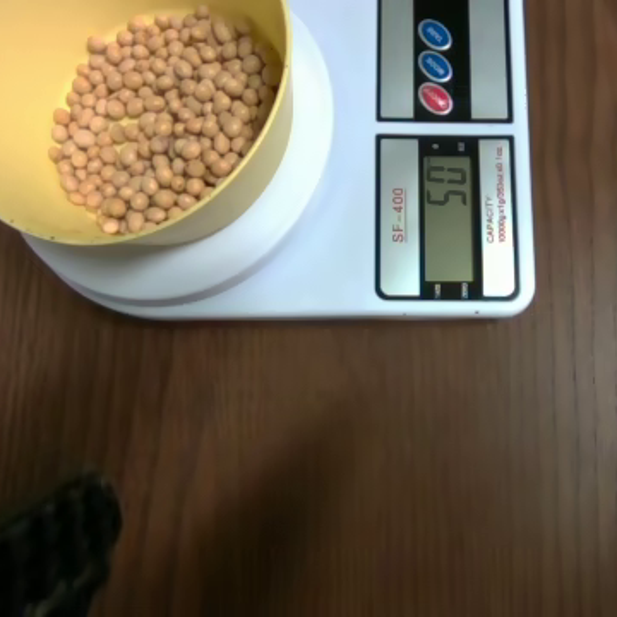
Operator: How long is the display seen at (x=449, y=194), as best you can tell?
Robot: 2.0 inches
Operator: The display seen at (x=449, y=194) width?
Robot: 0.7 inches
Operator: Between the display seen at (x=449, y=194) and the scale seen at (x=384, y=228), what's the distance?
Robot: 1.2 inches
